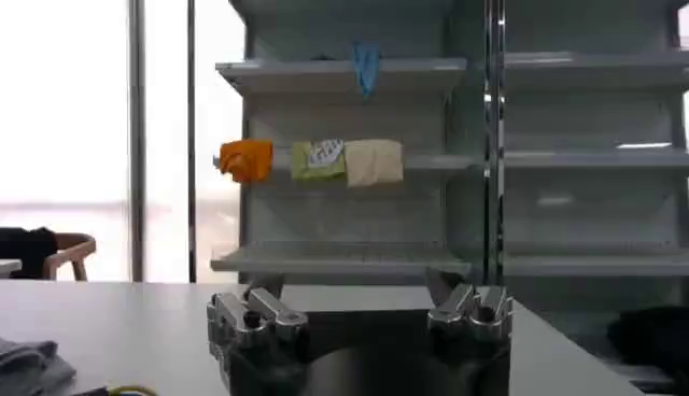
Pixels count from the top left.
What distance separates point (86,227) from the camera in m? 1.98 m
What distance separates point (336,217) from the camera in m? 1.60 m
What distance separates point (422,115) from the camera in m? 1.58 m
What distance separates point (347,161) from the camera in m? 1.21 m
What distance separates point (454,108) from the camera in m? 1.43 m
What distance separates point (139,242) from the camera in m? 1.92 m
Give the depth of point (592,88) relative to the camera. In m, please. 1.44 m
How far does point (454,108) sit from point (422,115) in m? 0.18 m
